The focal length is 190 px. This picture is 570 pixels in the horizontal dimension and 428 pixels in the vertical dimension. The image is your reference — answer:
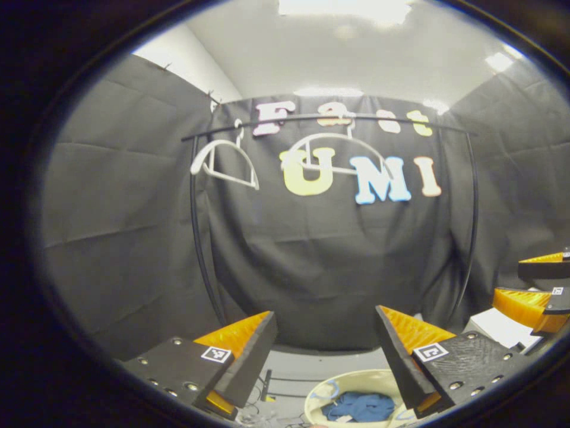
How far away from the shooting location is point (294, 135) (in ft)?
3.705

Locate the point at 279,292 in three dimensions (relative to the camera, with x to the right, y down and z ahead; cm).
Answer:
(-4.6, 49.1, 97.1)

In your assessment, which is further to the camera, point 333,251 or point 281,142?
point 281,142

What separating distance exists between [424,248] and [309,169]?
0.947 metres

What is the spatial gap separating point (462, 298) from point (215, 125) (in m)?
2.303

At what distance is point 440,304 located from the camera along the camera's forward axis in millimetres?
933

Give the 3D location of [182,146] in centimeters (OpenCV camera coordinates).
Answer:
(-64.7, -45.8, 97.7)

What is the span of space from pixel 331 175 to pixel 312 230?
0.385m

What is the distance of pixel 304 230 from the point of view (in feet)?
3.302

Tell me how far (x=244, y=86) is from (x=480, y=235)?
336.2cm

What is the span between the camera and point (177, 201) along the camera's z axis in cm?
93.2

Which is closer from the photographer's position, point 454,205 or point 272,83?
point 454,205

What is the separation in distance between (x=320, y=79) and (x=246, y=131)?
2.014 metres

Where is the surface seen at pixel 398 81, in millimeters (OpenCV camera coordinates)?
(1553, -2297, 1779)

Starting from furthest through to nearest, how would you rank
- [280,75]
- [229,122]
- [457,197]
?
1. [280,75]
2. [229,122]
3. [457,197]

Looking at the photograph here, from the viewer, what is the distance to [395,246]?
0.938m

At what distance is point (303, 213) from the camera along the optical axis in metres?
1.028

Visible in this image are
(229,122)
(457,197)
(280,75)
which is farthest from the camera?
(280,75)

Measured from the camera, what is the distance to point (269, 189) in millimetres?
1086

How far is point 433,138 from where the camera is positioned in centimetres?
99.3

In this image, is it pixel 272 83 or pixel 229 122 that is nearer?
pixel 229 122

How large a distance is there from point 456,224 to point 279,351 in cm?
148.8

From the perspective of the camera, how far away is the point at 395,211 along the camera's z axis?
0.971 m
